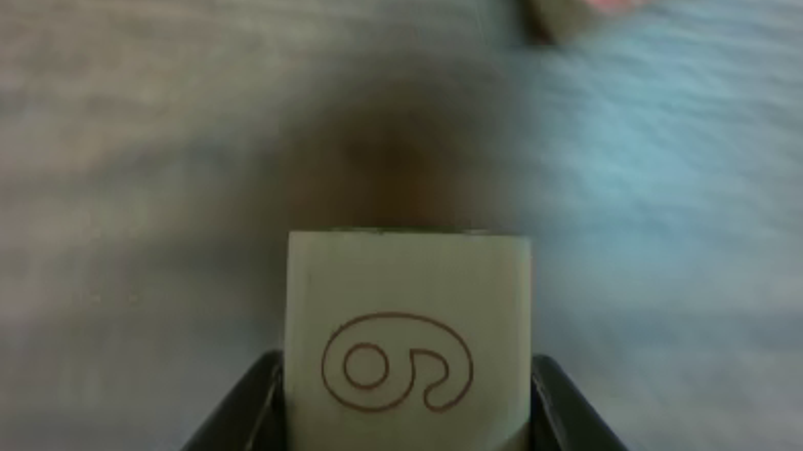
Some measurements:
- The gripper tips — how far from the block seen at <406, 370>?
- 1.7 cm.
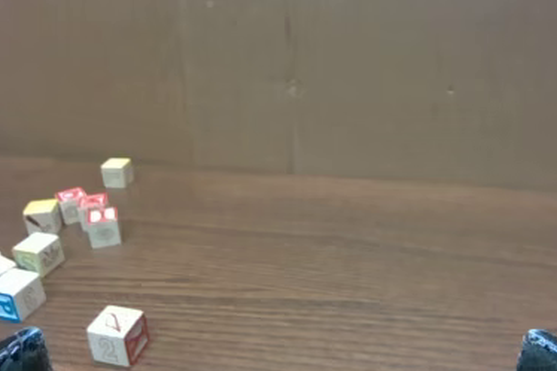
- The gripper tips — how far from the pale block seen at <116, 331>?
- 28.2 cm.
